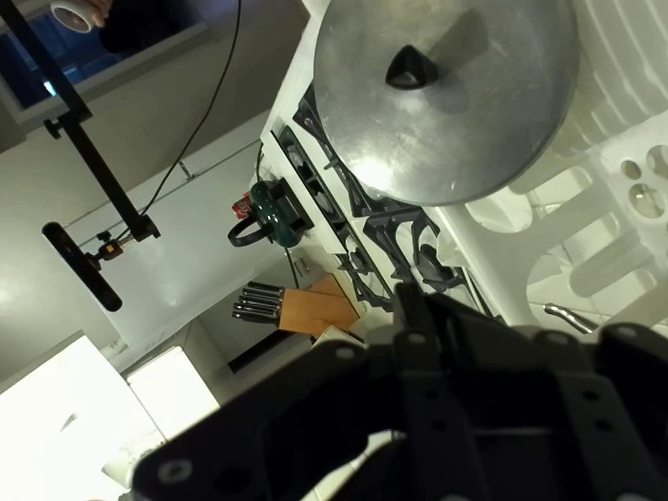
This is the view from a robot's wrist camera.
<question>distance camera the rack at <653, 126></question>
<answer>28.0 cm</answer>
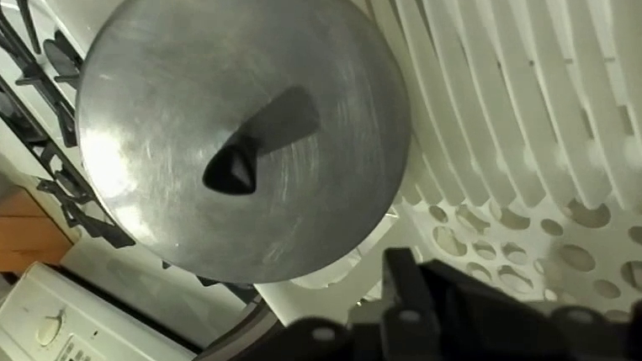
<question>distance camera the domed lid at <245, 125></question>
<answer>27.9 cm</answer>
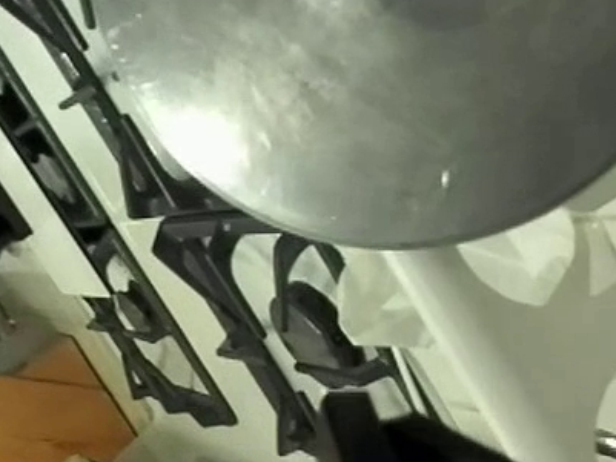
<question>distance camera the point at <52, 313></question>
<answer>142.3 cm</answer>
